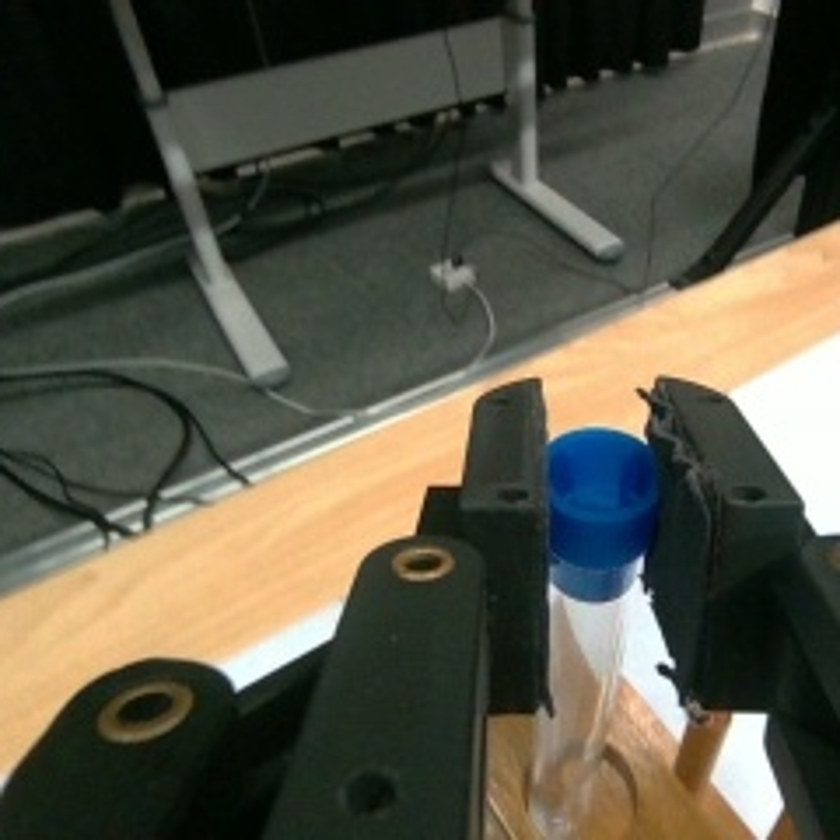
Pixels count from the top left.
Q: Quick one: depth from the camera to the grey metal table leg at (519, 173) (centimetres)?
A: around 178.9 cm
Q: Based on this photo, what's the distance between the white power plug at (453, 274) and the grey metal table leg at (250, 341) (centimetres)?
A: around 42.3 cm
